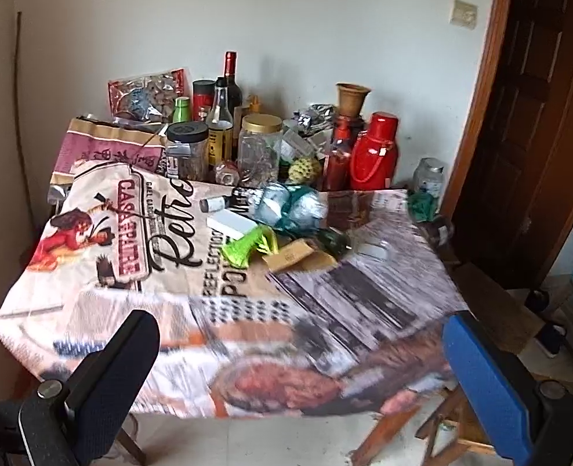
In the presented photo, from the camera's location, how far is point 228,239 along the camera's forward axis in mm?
652

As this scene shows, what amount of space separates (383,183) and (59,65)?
1024 mm

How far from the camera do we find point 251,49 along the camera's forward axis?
920 millimetres

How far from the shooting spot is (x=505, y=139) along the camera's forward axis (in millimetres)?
1736

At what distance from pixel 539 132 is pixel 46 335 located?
6.945 ft

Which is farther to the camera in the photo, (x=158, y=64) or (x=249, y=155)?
(x=158, y=64)

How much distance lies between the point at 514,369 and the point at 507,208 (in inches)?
83.94

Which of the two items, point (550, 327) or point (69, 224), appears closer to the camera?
point (69, 224)

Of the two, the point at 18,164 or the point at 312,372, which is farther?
the point at 18,164

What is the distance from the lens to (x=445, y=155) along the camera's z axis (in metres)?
1.161

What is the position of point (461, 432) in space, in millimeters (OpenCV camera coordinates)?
(374, 439, 620)

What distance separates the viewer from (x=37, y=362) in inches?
17.95

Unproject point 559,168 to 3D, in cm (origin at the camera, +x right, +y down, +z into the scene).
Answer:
(138.5, -31.2, 139.9)

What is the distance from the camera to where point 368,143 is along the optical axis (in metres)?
0.762

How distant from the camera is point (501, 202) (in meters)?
1.845

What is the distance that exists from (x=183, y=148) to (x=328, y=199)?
0.339m

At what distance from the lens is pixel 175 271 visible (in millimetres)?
569

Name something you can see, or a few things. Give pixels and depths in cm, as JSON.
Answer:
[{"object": "green wrapper", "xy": [250, 245], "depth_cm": 59.6}, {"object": "table", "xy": [359, 306], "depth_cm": 54.2}]
